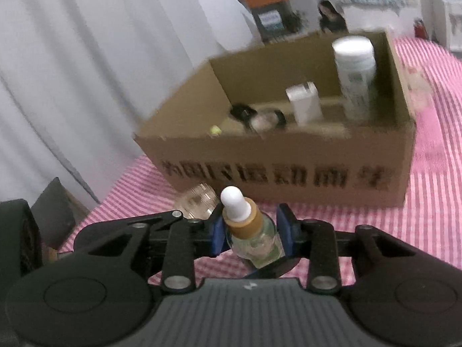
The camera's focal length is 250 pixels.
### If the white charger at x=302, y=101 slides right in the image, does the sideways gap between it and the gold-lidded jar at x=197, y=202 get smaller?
No.

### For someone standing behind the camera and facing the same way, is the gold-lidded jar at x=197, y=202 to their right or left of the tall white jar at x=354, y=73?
Left.

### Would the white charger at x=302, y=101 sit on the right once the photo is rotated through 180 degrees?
No.

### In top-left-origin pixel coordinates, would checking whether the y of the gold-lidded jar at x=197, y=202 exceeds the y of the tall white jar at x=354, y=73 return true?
Yes.

